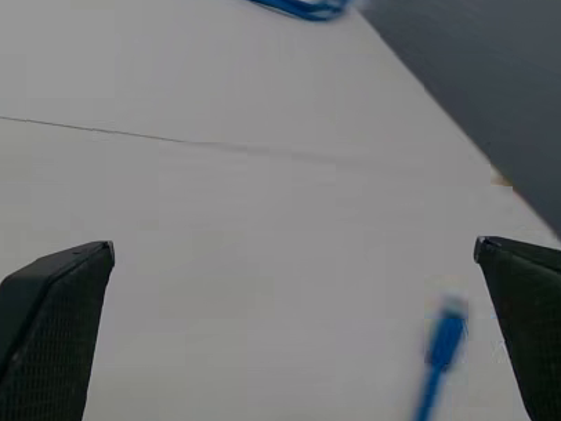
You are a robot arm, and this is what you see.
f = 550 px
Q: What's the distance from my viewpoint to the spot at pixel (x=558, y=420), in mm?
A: Around 79 millimetres.
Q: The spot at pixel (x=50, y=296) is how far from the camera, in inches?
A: Around 2.8 inches.
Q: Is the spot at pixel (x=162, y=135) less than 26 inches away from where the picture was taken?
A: Yep.
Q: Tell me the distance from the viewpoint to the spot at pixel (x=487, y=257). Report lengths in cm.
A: Around 10.2 centimetres.
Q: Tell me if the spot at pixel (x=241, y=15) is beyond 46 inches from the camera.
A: Nope.
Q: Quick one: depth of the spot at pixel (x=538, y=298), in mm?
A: Around 84 millimetres.
